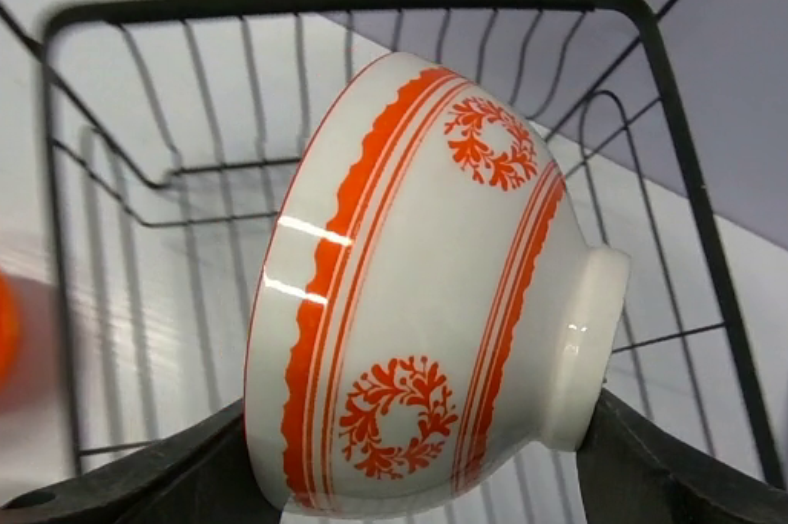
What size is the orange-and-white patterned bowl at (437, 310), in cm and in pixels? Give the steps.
Actual size ≈ 8.5 cm
Edges: (382, 514), (492, 98)
Size in the image = sqrt((492 - 382)^2 + (514 - 98)^2) = 430 px
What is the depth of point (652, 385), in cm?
45.5
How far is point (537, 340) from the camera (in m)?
0.11
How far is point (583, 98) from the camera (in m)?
0.42
